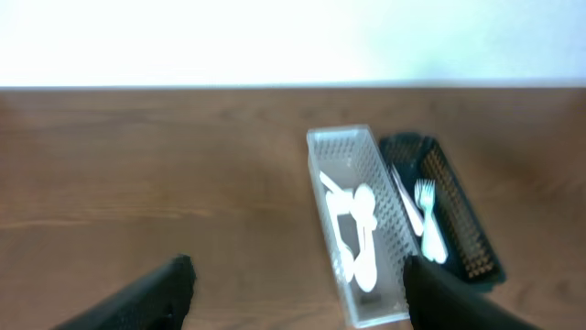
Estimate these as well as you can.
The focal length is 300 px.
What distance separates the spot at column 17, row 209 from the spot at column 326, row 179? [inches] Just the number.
22
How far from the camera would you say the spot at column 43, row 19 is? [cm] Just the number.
57
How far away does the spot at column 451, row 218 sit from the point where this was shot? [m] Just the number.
0.56
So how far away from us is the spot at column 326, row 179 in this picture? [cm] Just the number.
62
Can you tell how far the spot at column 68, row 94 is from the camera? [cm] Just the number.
69
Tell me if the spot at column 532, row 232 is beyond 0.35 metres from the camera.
Yes.
